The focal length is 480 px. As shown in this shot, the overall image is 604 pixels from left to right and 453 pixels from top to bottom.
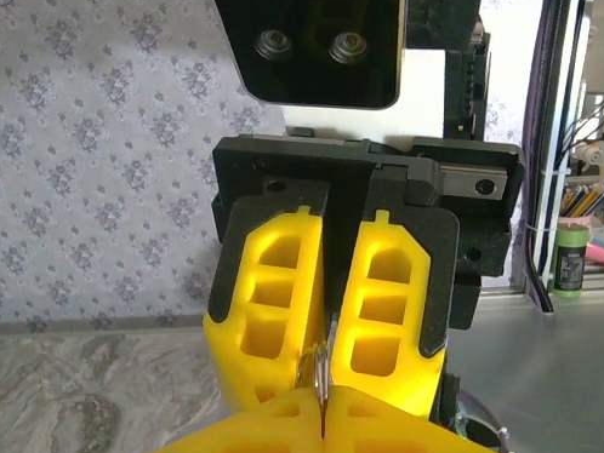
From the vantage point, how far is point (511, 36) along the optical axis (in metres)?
0.63

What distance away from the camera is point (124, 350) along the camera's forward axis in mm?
695

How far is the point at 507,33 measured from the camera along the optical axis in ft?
2.05

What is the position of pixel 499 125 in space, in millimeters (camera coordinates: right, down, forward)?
(281, -144, 672)

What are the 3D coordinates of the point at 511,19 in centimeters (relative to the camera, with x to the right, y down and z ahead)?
(27.4, -27.1, 61.8)

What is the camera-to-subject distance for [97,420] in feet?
1.87

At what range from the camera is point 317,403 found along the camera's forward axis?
8.1cm

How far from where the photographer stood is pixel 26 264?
78.8cm

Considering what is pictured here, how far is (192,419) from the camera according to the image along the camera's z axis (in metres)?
0.56

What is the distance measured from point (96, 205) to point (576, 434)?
0.71m

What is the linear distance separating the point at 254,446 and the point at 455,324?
0.12 meters

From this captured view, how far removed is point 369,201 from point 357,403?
62 millimetres

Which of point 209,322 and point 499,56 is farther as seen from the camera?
point 499,56

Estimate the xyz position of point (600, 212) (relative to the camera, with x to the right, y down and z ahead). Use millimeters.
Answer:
(618, -29, 961)

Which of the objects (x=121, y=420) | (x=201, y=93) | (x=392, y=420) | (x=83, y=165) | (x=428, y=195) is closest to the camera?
(x=392, y=420)

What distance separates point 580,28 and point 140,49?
573mm

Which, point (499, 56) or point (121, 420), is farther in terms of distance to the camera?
point (499, 56)

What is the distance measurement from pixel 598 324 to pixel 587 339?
4.7cm

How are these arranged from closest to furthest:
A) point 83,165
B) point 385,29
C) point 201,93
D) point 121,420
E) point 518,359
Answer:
point 385,29 → point 121,420 → point 518,359 → point 201,93 → point 83,165

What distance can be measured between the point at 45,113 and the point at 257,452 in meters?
0.74

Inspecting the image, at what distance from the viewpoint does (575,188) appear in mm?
703

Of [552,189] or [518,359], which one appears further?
[552,189]

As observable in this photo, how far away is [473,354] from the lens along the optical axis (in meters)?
0.63
